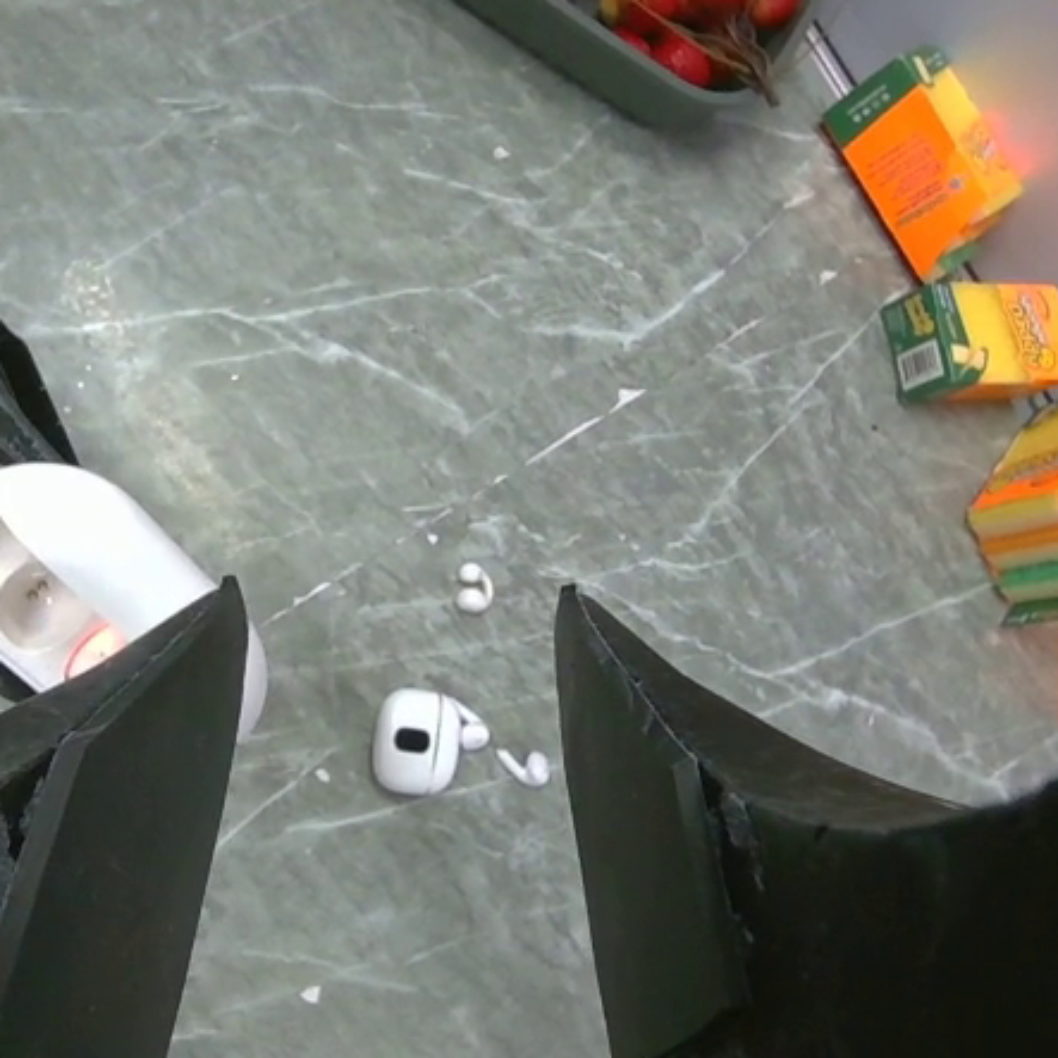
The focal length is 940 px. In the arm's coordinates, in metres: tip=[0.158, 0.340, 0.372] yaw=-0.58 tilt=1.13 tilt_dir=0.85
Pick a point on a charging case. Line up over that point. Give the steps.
Charging case: at (15, 533)
Spot straight below the gripper: (228, 691)
Error right in the image: about -0.058 m
Error up in the image: about 0.012 m
Image right, in the arm's axes = (cos(yaw), sin(yaw)) = (cos(-0.58), sin(-0.58)) = (0.836, -0.548)
Image up, in the arm's axes = (-sin(yaw), cos(yaw)) = (0.548, 0.836)
Move = error right * image right + error up * image up = -0.058 * (0.836, -0.548) + 0.012 * (0.548, 0.836) = (-0.042, 0.042) m
New position = tip + move = (0.158, 0.340) + (-0.042, 0.042) = (0.116, 0.382) m
Distance to move = sqrt((-0.042)^2 + 0.042^2) = 0.059 m
Lined up before moving (within 0.02 m)? 0.059 >= 0.02, so no
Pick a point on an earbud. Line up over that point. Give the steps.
Earbud: at (536, 777)
Spot straight below the gripper: (228, 691)
Error right in the image: about 0.170 m
Error up in the image: about -0.045 m
Image right, in the arm's axes = (cos(yaw), sin(yaw)) = (cos(-0.58), sin(-0.58)) = (0.836, -0.548)
Image up, in the arm's axes = (-sin(yaw), cos(yaw)) = (0.548, 0.836)
Move = error right * image right + error up * image up = 0.170 * (0.836, -0.548) + (-0.045) * (0.548, 0.836) = (0.117, -0.131) m
New position = tip + move = (0.158, 0.340) + (0.117, -0.131) = (0.275, 0.209) m
Distance to move = sqrt(0.117^2 + (-0.131)^2) = 0.176 m
Lined up before moving (within 0.02 m)? 0.176 >= 0.02, so no
